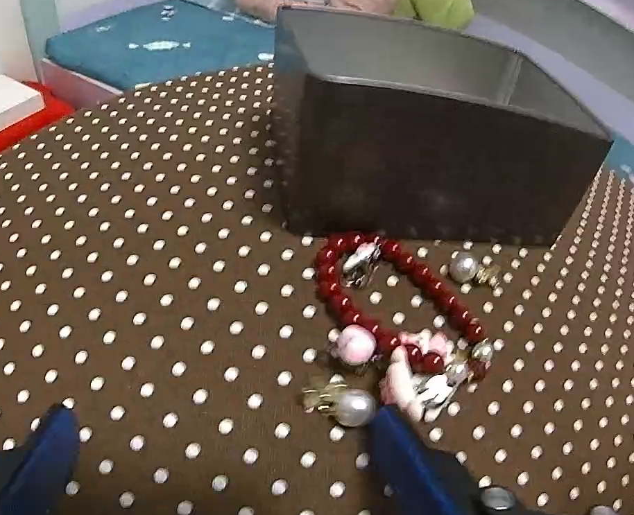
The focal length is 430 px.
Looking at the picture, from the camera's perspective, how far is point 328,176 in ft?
0.493

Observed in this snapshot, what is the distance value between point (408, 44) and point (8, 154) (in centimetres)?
22.2

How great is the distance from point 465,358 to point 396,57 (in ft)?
0.508

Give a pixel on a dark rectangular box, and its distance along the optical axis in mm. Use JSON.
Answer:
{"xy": [433, 177], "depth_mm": 156}

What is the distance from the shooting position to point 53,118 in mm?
880

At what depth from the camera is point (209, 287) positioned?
0.146 meters

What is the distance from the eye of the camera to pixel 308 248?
0.546 feet

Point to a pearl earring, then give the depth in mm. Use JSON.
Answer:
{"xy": [353, 407], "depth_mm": 118}

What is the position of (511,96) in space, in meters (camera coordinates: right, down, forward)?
(0.121, -0.096, 0.225)

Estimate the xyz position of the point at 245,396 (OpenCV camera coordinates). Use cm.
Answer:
(-2.1, 4.1, 12.1)

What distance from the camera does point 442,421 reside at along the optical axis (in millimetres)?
126

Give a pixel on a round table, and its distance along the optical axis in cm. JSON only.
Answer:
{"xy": [84, 281], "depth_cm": 13.7}

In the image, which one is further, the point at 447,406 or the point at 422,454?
the point at 447,406

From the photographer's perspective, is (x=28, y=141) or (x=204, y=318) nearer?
(x=204, y=318)

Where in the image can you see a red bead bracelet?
(391, 295)

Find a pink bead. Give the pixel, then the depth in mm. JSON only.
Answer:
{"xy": [355, 345], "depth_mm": 125}

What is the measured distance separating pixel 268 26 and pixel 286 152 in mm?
1200

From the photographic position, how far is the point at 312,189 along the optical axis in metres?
0.154

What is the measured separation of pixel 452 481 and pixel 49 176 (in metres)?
0.204

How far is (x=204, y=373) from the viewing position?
0.403 feet

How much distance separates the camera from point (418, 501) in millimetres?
80

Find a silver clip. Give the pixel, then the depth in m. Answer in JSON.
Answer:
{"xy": [360, 260], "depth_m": 0.152}

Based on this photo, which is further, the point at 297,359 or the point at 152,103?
the point at 152,103
